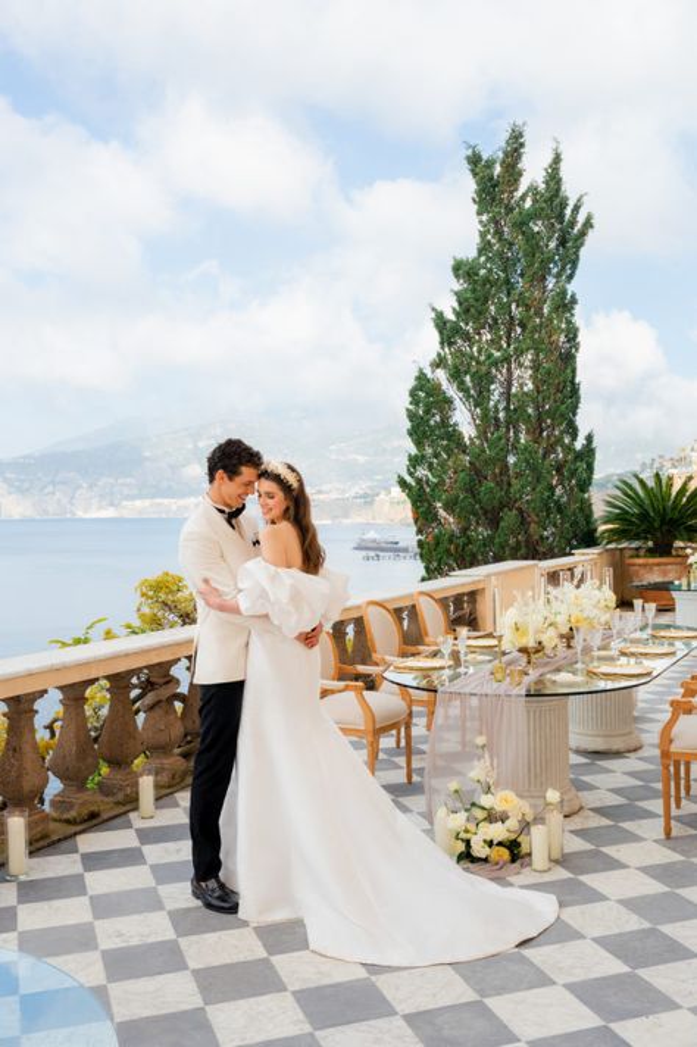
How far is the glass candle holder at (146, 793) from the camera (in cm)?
459.0
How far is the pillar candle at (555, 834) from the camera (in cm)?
398.6
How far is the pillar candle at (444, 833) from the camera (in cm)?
405.9
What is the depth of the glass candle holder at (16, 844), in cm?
387.5
